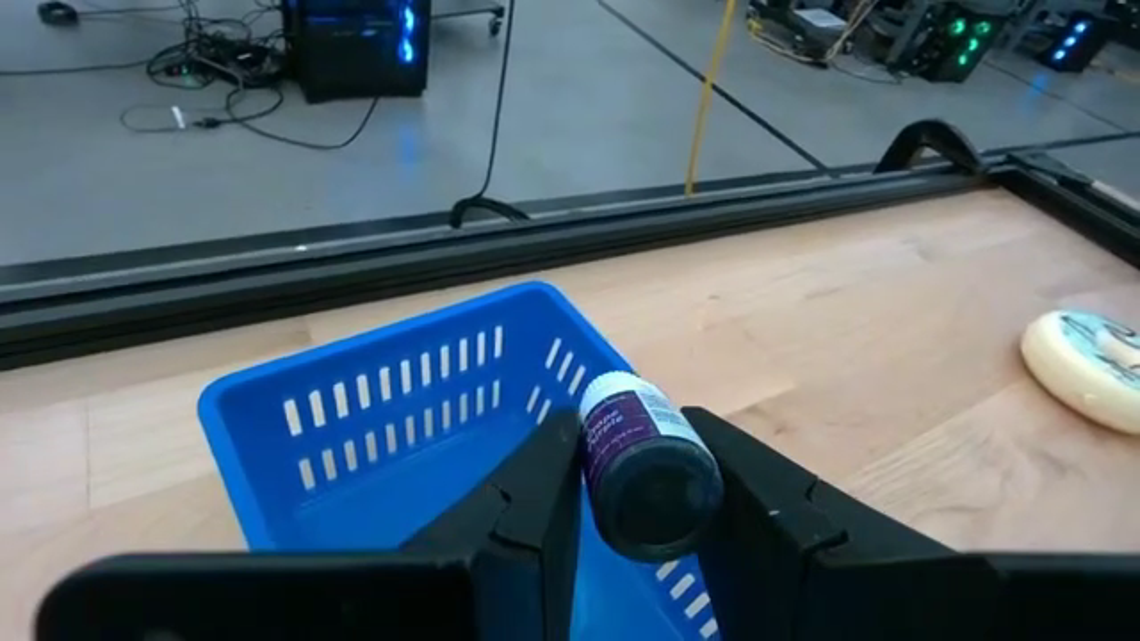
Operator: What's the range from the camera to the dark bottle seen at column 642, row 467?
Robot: 0.079 metres
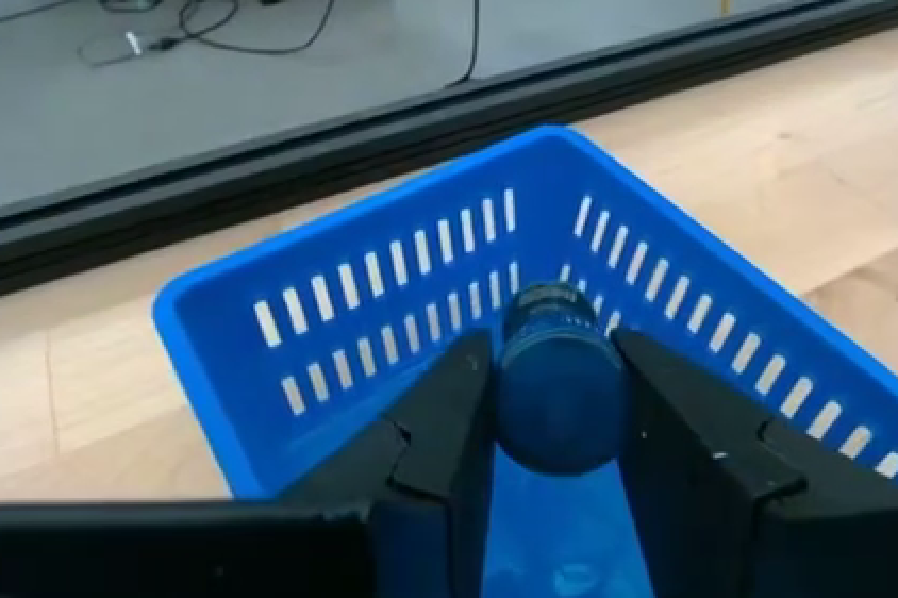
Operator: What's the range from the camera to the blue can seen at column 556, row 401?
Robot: 0.087 metres
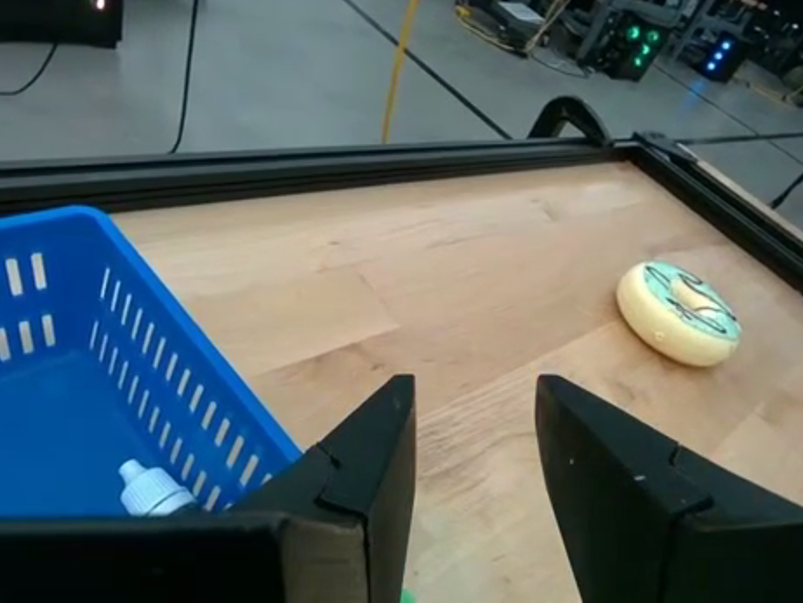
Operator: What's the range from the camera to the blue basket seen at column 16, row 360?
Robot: 0.193 metres
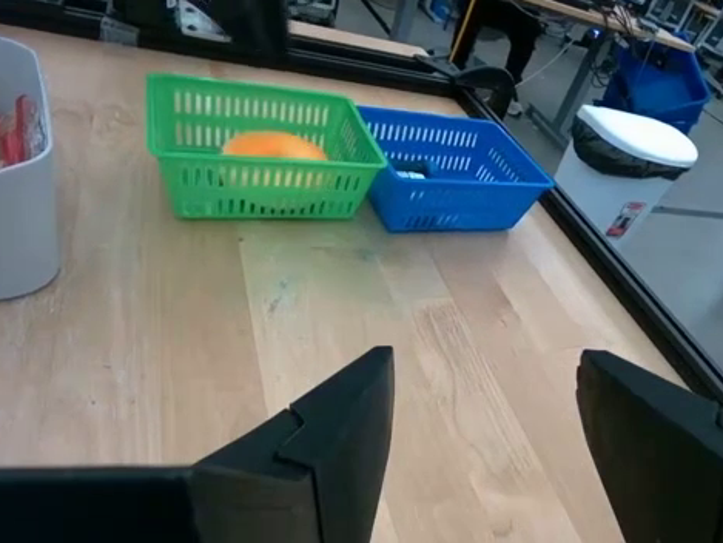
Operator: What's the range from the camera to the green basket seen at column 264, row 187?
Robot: 0.345 metres
